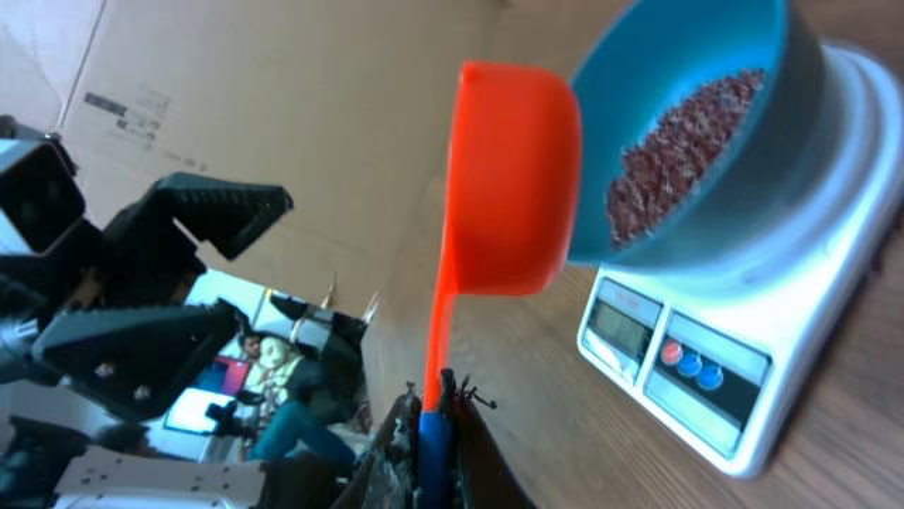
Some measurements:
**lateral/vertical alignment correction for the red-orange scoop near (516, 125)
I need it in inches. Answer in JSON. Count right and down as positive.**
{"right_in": 0.6, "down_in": -2.2}

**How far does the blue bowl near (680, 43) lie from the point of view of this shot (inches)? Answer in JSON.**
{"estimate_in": 10.8}

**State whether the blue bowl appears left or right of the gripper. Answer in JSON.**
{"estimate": "right"}

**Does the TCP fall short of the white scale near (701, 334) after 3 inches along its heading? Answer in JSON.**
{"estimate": true}

